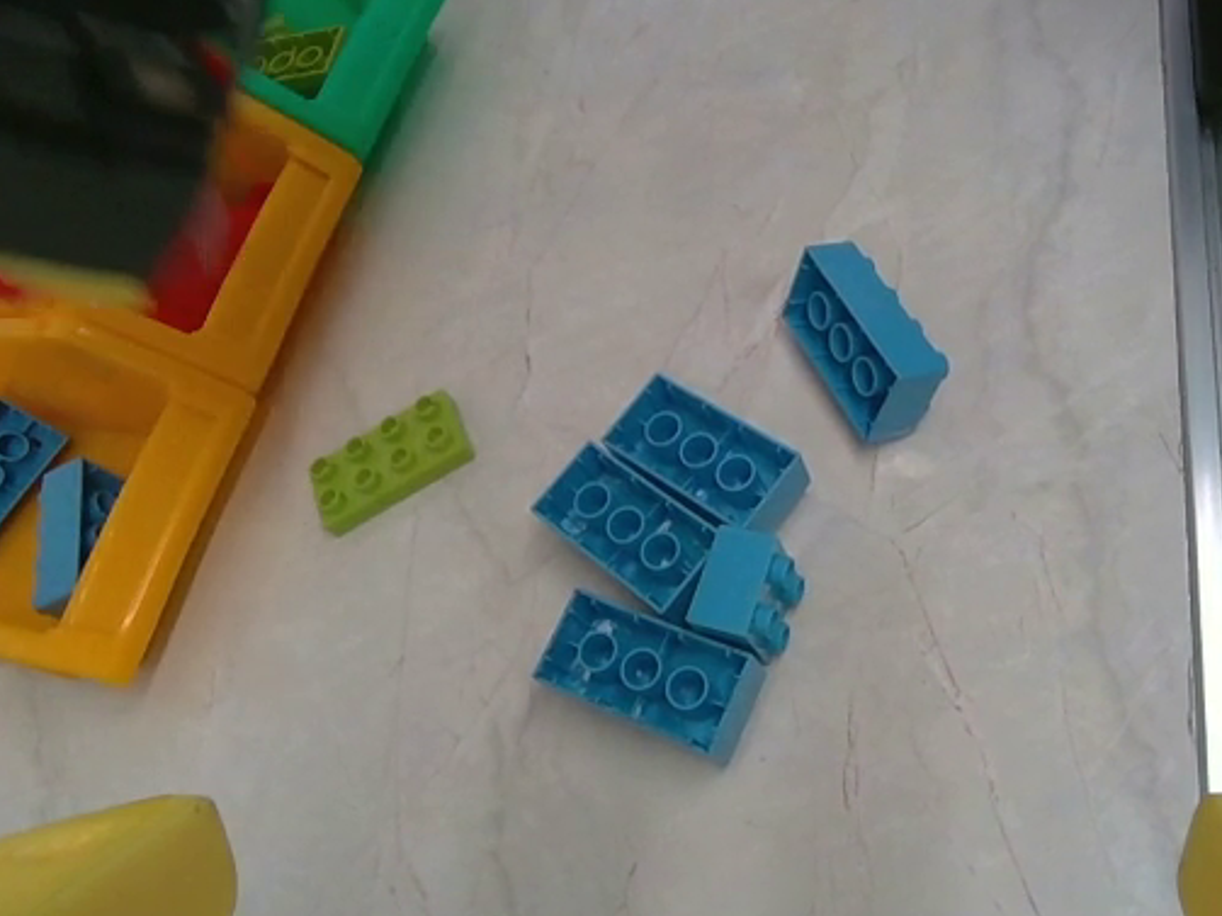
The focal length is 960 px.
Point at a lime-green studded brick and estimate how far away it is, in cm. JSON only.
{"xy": [411, 448], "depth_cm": 36.7}
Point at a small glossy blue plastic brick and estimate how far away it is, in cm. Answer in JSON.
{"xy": [866, 348], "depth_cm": 31.1}
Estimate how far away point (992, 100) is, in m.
0.37
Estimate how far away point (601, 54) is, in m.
0.45
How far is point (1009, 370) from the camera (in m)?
0.32
